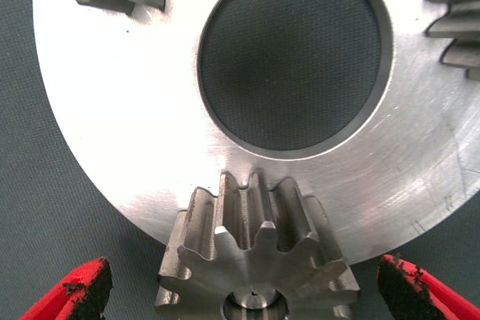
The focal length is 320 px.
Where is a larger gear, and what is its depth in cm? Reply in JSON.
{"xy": [257, 277], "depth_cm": 7.8}
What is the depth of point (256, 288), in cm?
8.3
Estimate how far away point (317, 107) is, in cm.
9.6
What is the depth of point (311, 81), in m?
0.093
